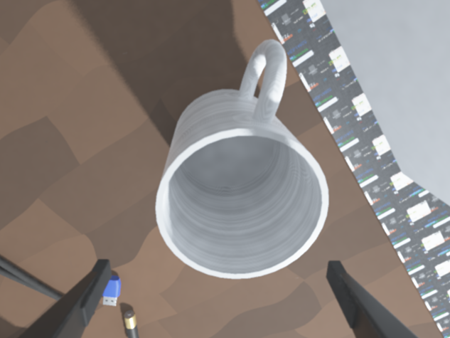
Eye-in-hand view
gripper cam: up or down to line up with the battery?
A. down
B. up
A. down
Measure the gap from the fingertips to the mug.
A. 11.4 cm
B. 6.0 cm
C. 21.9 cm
A. 11.4 cm
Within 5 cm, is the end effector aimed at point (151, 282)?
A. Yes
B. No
B. No
